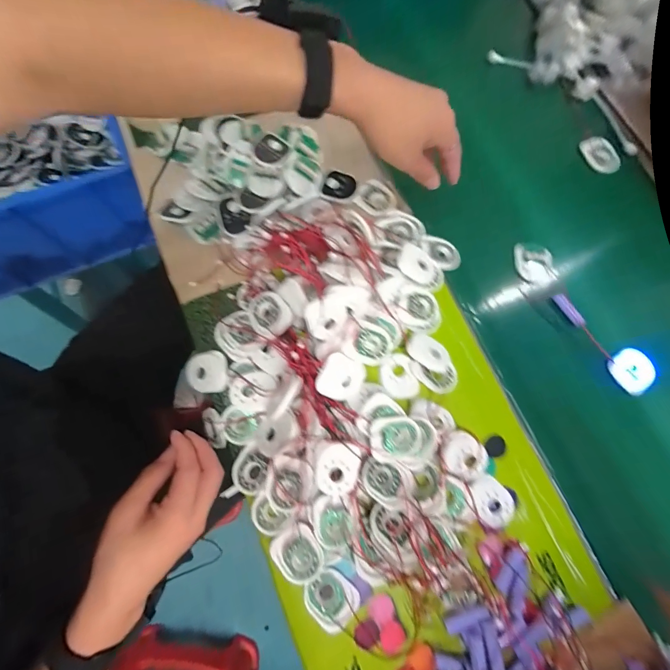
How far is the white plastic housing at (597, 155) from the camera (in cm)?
54.9
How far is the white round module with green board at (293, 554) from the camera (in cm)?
36.2
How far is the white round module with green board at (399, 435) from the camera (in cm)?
37.8
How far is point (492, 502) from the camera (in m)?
0.379
